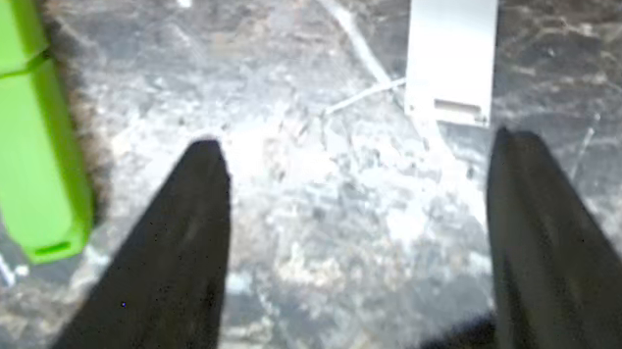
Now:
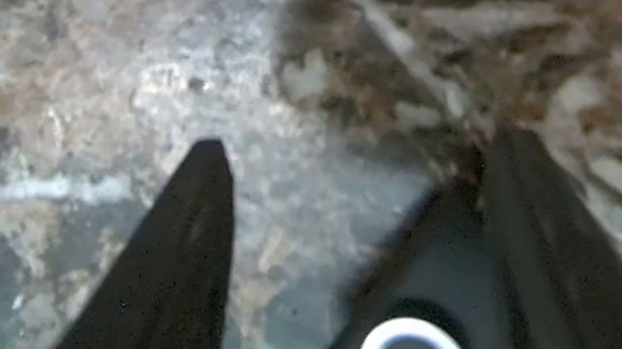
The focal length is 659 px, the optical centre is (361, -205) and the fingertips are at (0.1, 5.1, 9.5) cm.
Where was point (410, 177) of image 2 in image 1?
[472, 310]
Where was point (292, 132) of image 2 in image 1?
[387, 262]
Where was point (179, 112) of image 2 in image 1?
[300, 232]
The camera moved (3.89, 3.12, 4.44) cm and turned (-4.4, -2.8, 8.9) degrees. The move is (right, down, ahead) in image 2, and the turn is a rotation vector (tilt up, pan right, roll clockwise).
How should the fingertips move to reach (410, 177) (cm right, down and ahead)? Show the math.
Match in image 1: (472, 310)
Lens distortion: small
Without the rotation = (472, 310) rotated by (4.4, 2.8, -8.9) degrees = (570, 214)
Parallax in x = 570 − 410 = 160 px
Pixels from centre = 570 − 361 = 209 px
Depth = (focal length × move right − pixels from centre × move ahead) / parallax = (659 × 3.89 − 209 × 4.44) / 160 = (2563.51 − 927.96) / 160 = 1635.55 / 160 = 10.2 cm
Right of the camera ≈ 0.8 cm
Down from the camera ≈ 5.5 cm
From the fingertips = (right, down, depth) − fingertips = (0.8, 5.5, 10.2) − (0.1, 5.1, 9.5) = (0.7, 0.4, 0.7) cm
Between the fingers? yes
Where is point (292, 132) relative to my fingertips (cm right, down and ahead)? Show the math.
Match in image 1: (387, 262)
Lens distortion: small
Without the rotation = (387, 262) rotated by (4.4, 2.8, -8.9) degrees = (482, 181)
Parallax in x = 482 − 292 = 190 px
Pixels from centre = 482 − 361 = 121 px
Depth = (focal length × move right − pixels from centre × move ahead) / parallax = (659 × 3.89 − 121 × 4.44) / 190 = (2563.51 − 537.24) / 190 = 2026.27 / 190 = 10.7 cm
Right of the camera ≈ -1.1 cm
Down from the camera ≈ 5.1 cm
From the fingertips = (right, down, depth) − fingertips = (-1.1, 5.1, 10.7) − (0.1, 5.1, 9.5) = (-1.2, 0.0, 1.2) cm
Between the fingers? maybe
